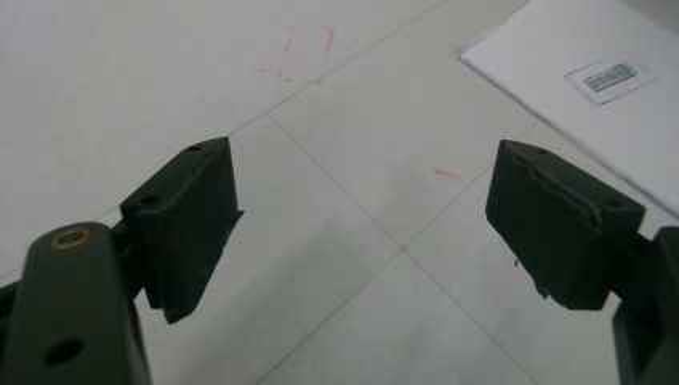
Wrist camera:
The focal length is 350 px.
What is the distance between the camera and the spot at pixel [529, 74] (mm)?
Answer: Its depth is about 184 mm.
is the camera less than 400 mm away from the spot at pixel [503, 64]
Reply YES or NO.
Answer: YES
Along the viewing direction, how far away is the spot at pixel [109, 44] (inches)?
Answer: Looks like 7.4 in.
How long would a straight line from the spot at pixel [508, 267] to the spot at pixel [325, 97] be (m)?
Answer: The distance is about 0.114 m.
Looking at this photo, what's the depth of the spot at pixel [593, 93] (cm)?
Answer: About 17.8 cm from the camera.
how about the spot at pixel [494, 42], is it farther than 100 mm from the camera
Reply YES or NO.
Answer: YES
